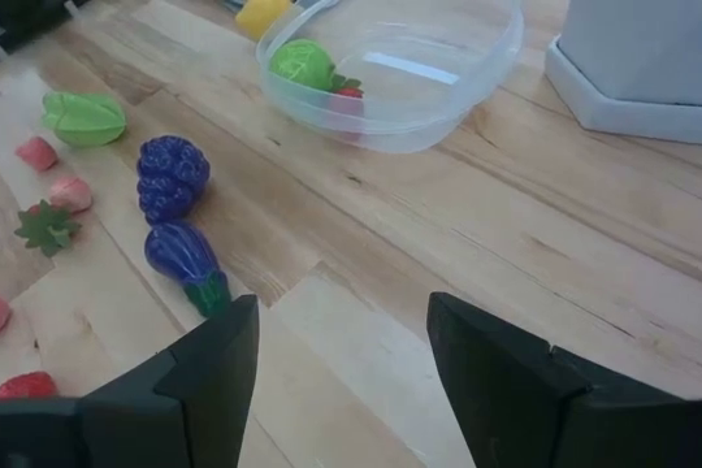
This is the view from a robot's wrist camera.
[request] After rotating this photo by 360 degrees, is the red strawberry at pixel (30, 385) to the right or left of the purple eggplant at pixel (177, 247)?
1) left
2) right
[reply] 1) left
[request] In the picture, is moving to the red strawberry at pixel (30, 385) from the centre a move away from or towards the left edge?
1) away from
2) towards
[reply] 2) towards
[request] Tearing strips off a print of this image starting at its top, which of the red strawberry at pixel (30, 385) or the purple eggplant is torn away first?
1) the red strawberry
2) the purple eggplant
[reply] 2) the purple eggplant
[request] Where, left or right, would the purple eggplant be in a left-right mirrored copy of the picture?
1) right
2) left
[reply] 1) right
